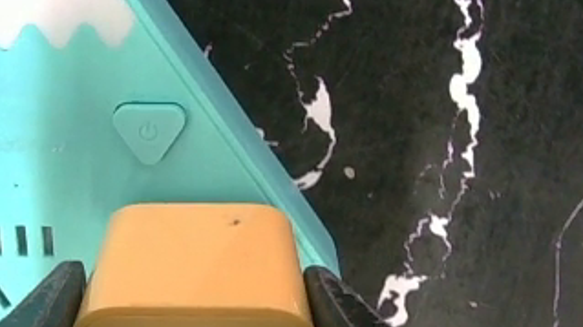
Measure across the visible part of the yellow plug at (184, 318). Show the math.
True span: about 3.8 cm
Endpoints: (77, 318), (309, 318)
Span in the image = 309 - 77 = 232 px
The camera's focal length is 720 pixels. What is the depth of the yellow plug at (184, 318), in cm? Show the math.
Depth = focal length * true span / span in the image = 720 * 3.8 / 232 = 11.8 cm
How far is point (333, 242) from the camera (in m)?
0.198
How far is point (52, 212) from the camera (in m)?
0.163
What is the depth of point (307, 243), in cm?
17.1
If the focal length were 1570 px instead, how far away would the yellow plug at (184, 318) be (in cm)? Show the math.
Depth = focal length * true span / span in the image = 1570 * 3.8 / 232 = 25.7 cm
